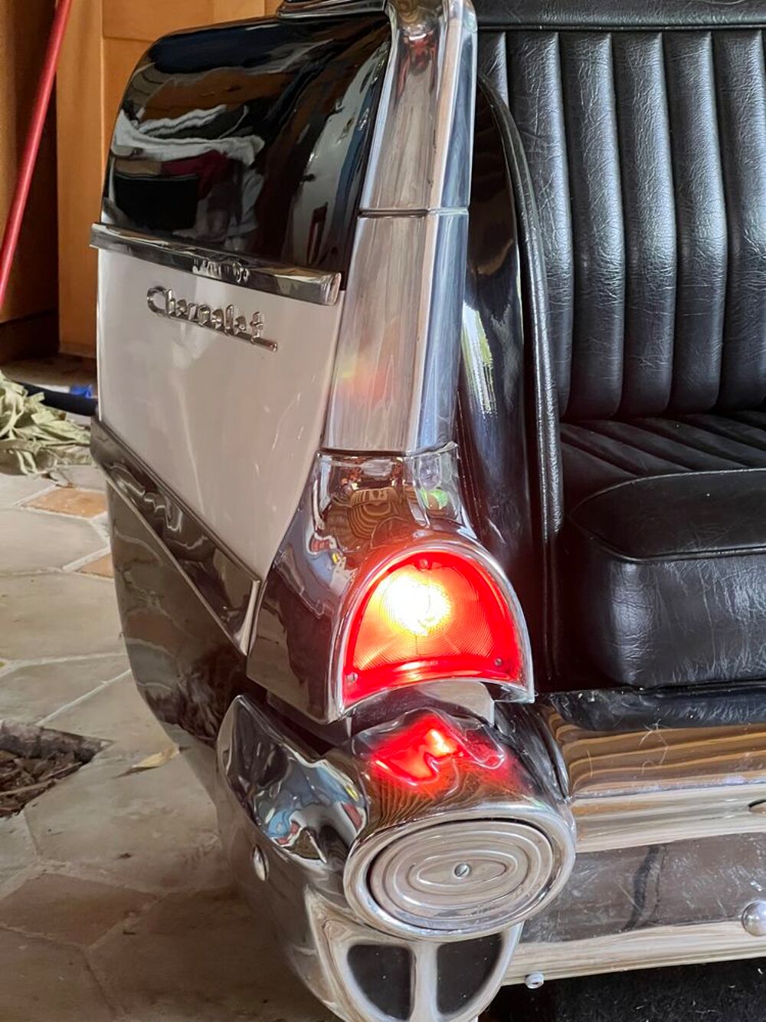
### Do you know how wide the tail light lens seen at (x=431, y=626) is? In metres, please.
0.13 metres, roughly.

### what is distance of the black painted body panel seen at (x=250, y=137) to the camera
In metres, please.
I'd estimate 1.72 metres.

